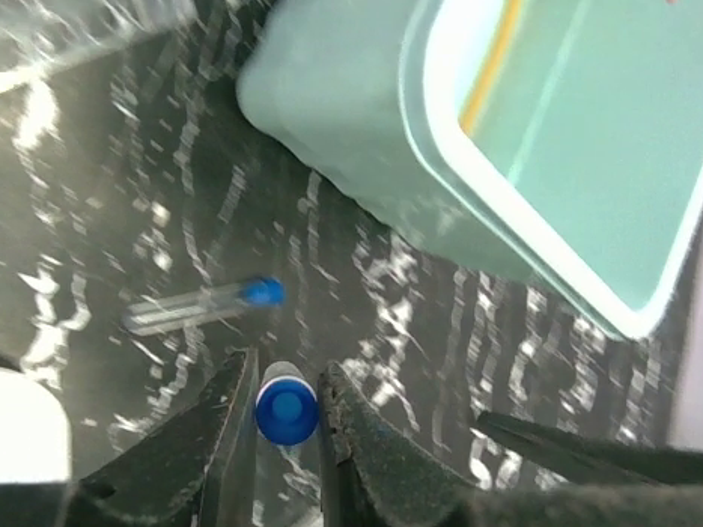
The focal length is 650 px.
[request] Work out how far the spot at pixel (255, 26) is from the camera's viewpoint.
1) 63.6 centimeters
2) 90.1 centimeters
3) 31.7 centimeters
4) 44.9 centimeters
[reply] 3
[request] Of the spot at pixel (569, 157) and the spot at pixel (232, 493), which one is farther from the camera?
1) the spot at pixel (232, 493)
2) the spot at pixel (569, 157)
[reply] 2
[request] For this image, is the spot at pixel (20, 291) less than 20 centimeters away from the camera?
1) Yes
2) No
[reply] 2
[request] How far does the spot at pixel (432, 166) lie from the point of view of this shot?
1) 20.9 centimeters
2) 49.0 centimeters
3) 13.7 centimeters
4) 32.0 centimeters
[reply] 1
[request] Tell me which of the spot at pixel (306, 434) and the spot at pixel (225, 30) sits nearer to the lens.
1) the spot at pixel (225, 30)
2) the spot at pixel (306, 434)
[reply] 2
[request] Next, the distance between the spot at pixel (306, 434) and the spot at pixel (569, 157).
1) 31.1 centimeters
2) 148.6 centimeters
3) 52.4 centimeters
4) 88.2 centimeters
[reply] 1
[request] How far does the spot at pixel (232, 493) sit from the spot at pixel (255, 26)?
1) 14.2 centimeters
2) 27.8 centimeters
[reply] 2
